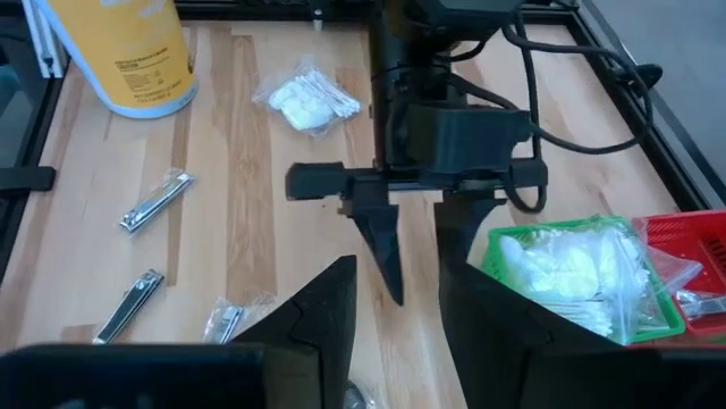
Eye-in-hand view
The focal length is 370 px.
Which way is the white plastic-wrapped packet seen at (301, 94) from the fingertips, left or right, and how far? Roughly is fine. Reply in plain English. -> Just about 3 in to the left.
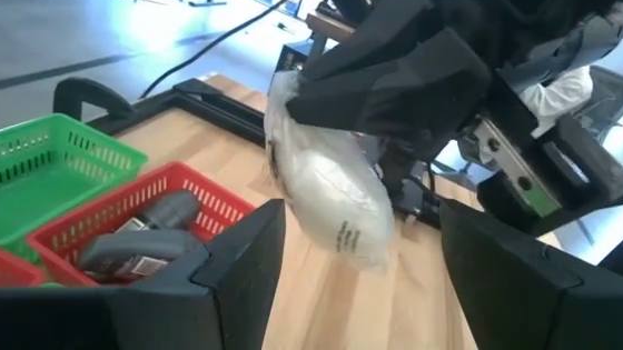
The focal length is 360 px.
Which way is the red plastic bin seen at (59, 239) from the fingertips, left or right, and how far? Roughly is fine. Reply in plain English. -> Just about 9 in to the left.
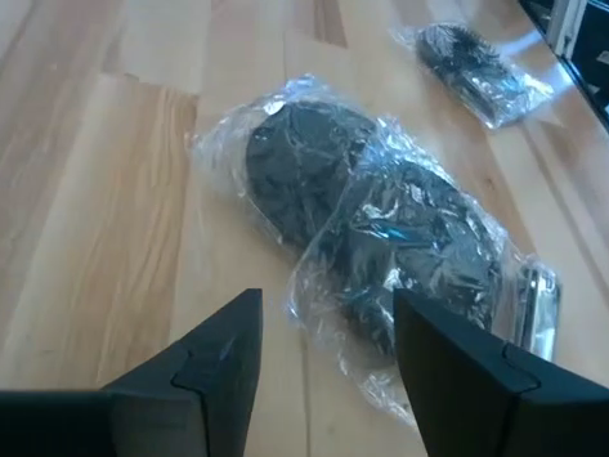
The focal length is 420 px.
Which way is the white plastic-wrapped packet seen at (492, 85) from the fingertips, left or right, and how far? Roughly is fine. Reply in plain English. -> Just about 5 in to the right.
